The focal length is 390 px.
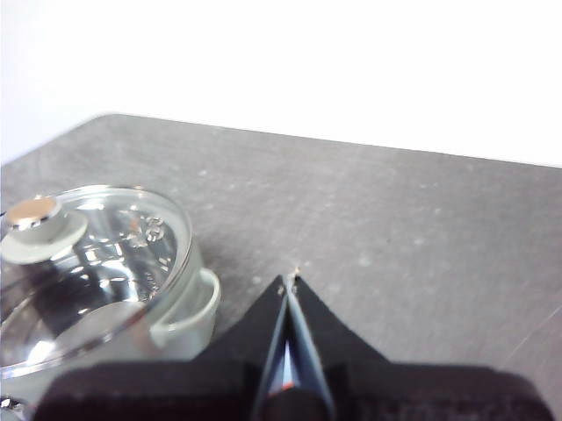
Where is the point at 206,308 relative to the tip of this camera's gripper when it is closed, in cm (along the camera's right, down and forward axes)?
(-6.5, 5.4, 18.6)

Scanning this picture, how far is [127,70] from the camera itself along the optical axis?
3.044 feet

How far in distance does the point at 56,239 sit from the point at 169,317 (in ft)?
0.37

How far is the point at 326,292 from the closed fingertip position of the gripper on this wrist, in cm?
36.1

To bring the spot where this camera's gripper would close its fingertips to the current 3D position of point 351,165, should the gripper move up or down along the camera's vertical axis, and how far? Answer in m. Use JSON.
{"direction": "up", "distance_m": 0.107}

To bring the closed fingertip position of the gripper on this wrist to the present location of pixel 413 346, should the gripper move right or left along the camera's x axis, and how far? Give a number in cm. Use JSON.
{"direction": "right", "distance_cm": 13.1}

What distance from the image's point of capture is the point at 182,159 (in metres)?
0.79

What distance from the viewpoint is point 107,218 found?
1.435 feet

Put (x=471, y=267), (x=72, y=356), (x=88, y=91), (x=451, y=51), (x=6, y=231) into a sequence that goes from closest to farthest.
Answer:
(x=72, y=356) → (x=6, y=231) → (x=471, y=267) → (x=451, y=51) → (x=88, y=91)

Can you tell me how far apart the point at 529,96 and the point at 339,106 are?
0.32 metres

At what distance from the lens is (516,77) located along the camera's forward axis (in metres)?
0.64

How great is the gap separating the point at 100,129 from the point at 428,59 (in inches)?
28.82

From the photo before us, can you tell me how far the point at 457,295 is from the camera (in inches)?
18.41

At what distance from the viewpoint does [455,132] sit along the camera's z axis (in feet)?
2.36

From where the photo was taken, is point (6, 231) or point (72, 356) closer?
point (72, 356)

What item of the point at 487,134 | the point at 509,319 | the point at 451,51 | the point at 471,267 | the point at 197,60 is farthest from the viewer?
the point at 197,60

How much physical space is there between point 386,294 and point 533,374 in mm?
161

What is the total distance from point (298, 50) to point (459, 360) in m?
0.59

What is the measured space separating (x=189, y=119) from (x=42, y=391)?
75.1 cm

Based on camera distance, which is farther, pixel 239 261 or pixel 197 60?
pixel 197 60

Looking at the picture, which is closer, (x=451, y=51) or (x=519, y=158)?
(x=451, y=51)

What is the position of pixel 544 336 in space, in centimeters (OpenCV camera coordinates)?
(26.8, 13.3, 41.5)

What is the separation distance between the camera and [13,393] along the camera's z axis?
0.27 m

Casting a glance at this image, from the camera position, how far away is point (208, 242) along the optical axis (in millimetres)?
575

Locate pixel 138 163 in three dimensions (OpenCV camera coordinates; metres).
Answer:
(-0.296, -0.091, 0.786)

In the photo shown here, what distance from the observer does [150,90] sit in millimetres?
937

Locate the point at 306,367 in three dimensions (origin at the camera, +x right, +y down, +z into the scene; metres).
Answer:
(0.004, 0.036, 0.091)
